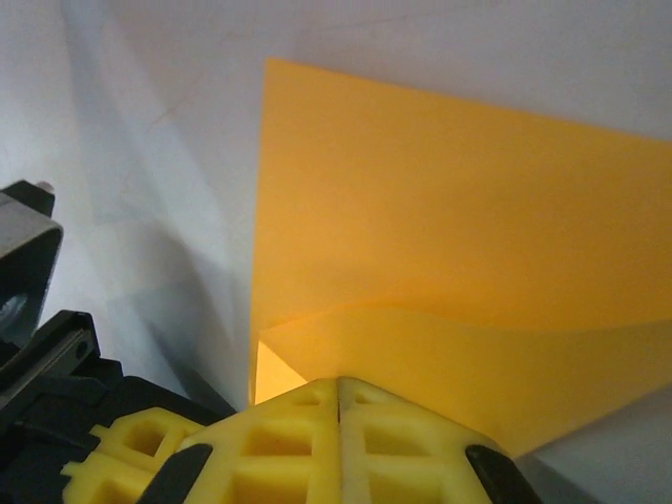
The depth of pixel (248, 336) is 11.9 centimeters.
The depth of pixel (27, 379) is 12.2 centimeters.
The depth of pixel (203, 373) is 14.6 centimeters.
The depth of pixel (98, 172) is 17.7 centimeters.
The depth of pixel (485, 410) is 6.8 centimeters.
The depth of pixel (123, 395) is 12.1 centimeters.
